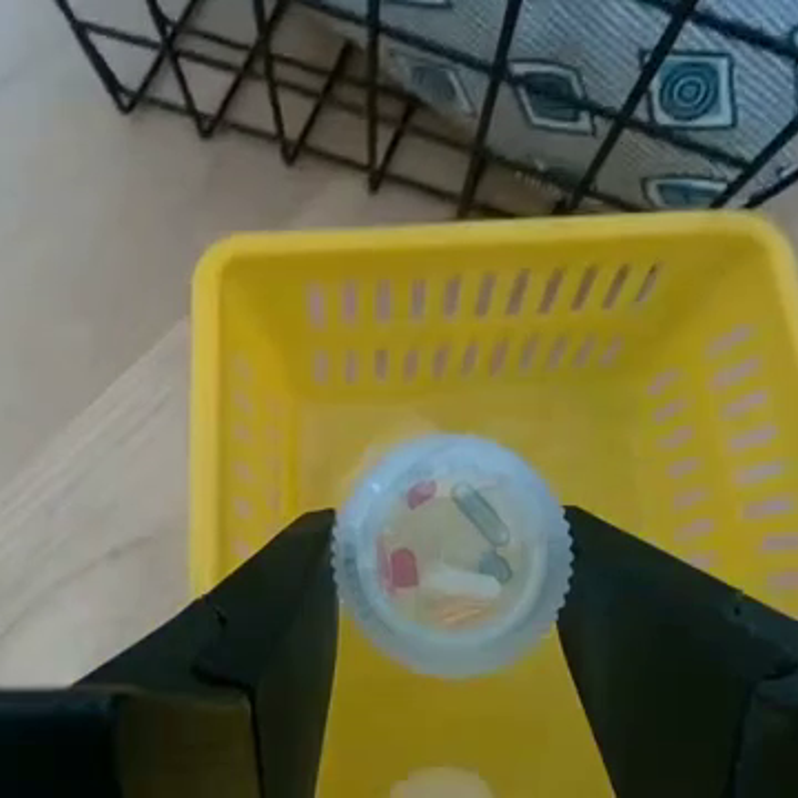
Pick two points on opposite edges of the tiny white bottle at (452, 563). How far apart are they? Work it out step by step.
Actual size ≈ 3.2 cm
Opposite edges: (452, 435), (452, 677)
Apparent size = 677 − 435 = 242 px
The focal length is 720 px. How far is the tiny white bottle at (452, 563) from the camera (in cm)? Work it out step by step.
Depth = focal length × actual size ÷ apparent size = 720 × 3.2 ÷ 242 = 9.5 cm
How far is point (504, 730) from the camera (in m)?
0.15
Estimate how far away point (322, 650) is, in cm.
8.8
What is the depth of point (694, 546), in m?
0.16
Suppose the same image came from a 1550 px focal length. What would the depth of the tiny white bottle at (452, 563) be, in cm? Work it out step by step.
Depth = focal length × actual size ÷ apparent size = 1550 × 3.2 ÷ 242 = 20.5 cm
